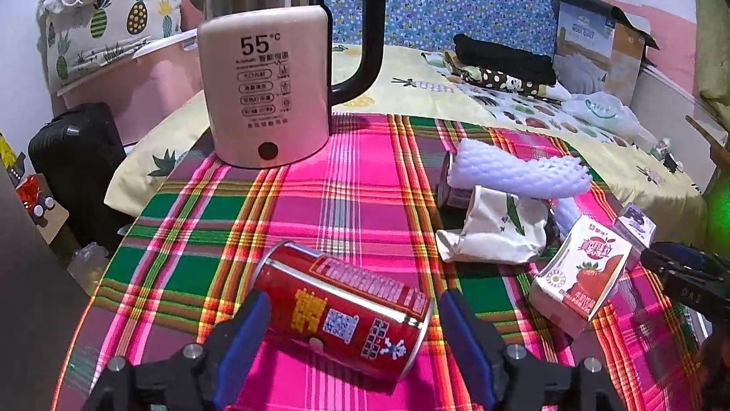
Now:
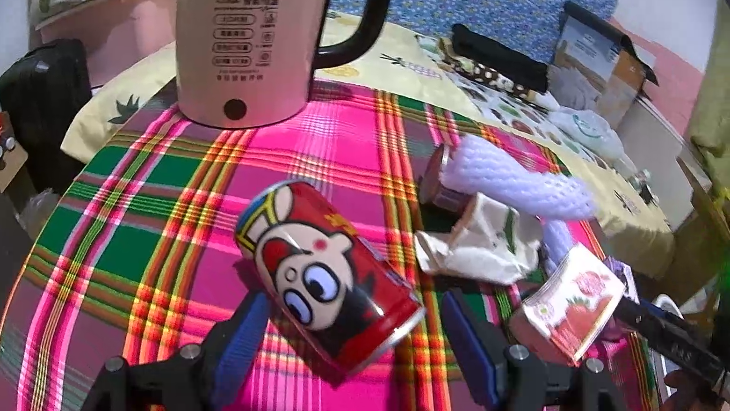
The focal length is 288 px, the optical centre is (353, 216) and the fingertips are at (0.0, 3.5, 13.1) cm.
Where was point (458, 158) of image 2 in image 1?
[458, 161]
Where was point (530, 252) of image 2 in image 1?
[538, 231]
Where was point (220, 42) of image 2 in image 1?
[246, 96]
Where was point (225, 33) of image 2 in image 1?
[249, 88]
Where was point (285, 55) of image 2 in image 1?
[302, 99]
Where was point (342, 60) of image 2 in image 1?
[352, 94]
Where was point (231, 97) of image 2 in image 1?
[263, 141]
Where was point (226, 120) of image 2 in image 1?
[261, 161]
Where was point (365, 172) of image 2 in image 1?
[387, 188]
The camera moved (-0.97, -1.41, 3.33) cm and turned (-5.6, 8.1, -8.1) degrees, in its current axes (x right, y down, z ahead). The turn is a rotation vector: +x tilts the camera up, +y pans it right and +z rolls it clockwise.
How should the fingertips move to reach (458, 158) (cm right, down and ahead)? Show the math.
Match in image 1: (458, 161)
Lens distortion: small
Without the rotation = (458, 161) rotated by (5.6, -8.1, 8.1) degrees = (424, 147)
Shift in x = 424 - 458 = -34 px
Pixels from centre = 424 - 353 = 71 px
Depth = (focal length * move right - pixels from centre * move ahead) / shift = (288 * (-0.97) - 71 * 3.33) / (-34) = (-279.36 - 236.43) / (-34) = -515.79 / (-34) = 15.2 cm
Right of the camera ≈ 5.8 cm
Down from the camera ≈ -3.2 cm
Offset = (right, down, depth) - fingertips = (5.8, -3.2, 15.2) - (0.0, 3.5, 13.1) = (5.8, -6.7, 2.1) cm
Would the fingertips close on that exact spot? no
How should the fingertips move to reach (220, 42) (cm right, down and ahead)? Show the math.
Match in image 1: (246, 96)
Lens distortion: too large to triangulate
Depth ≈ 16.8 cm
Right of the camera ≈ -9.8 cm
Down from the camera ≈ -12.9 cm
Offset = (right, down, depth) - fingertips = (-9.8, -12.9, 16.8) - (0.0, 3.5, 13.1) = (-9.8, -16.4, 3.7) cm
Would the fingertips close on that exact spot? no
